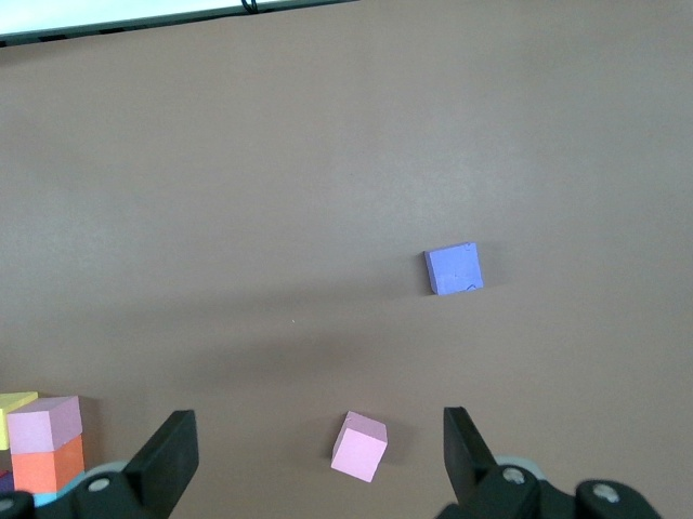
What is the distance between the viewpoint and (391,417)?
62.1 centimetres

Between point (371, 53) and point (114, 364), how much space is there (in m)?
0.603

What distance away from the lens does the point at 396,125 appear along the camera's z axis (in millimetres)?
597

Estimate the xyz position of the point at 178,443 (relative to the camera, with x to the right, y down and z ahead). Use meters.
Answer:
(-0.054, 0.058, 0.132)

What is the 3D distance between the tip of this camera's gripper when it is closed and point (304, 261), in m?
0.458

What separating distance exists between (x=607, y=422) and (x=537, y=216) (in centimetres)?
31.8

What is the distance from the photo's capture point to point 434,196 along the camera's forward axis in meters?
0.600

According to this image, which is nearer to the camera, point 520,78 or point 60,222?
point 520,78

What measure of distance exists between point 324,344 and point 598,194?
1.467ft

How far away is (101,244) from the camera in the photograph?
2.060 ft

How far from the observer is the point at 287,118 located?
0.604m

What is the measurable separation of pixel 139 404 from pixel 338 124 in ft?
1.705

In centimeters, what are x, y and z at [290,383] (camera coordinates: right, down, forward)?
(-8.7, 18.3, 62.5)

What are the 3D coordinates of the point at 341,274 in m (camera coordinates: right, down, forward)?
(-0.011, 0.019, 0.613)

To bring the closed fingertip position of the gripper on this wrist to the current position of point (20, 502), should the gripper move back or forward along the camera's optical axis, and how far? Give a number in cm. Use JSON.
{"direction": "back", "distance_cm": 6.8}

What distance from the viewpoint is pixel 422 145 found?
23.49 inches

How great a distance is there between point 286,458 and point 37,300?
453 millimetres

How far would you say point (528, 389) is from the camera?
60.9 centimetres

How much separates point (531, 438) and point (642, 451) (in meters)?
0.161

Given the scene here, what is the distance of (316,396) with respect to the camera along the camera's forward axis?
0.624m

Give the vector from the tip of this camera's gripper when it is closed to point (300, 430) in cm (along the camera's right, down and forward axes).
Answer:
(-6.2, 19.6, 46.5)

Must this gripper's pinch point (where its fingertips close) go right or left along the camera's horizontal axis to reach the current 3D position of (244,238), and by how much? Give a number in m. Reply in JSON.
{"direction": "left", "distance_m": 0.143}

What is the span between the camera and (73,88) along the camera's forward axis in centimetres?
61.7
